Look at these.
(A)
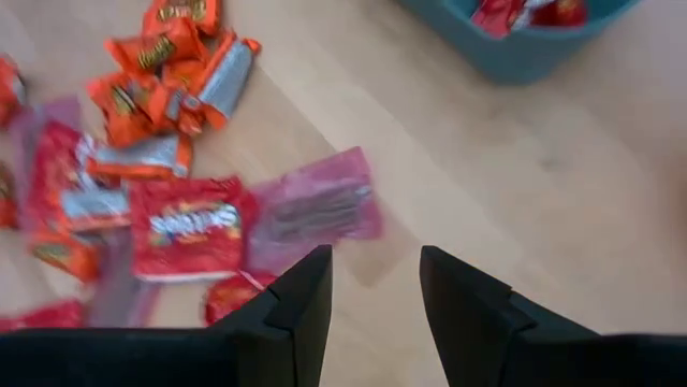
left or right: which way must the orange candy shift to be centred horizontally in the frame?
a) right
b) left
a
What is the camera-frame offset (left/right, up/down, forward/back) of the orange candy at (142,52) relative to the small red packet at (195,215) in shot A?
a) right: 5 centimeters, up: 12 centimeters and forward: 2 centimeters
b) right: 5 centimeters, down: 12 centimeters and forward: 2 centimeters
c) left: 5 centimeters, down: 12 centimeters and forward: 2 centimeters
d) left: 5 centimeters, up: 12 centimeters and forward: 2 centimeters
d
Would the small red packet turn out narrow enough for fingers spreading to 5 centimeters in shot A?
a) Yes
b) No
b
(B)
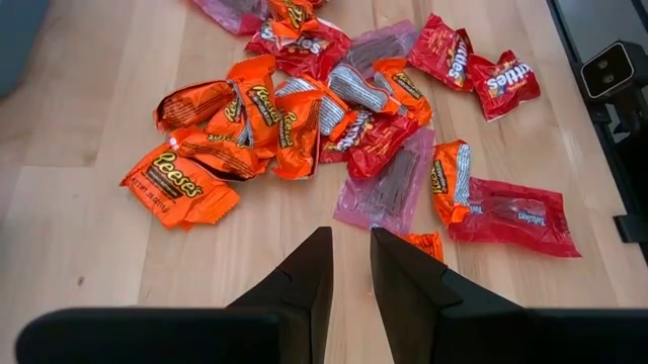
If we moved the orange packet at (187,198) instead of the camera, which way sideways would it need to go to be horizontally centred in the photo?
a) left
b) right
b
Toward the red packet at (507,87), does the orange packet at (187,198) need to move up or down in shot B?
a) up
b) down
a
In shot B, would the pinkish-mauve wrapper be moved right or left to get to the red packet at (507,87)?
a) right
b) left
a
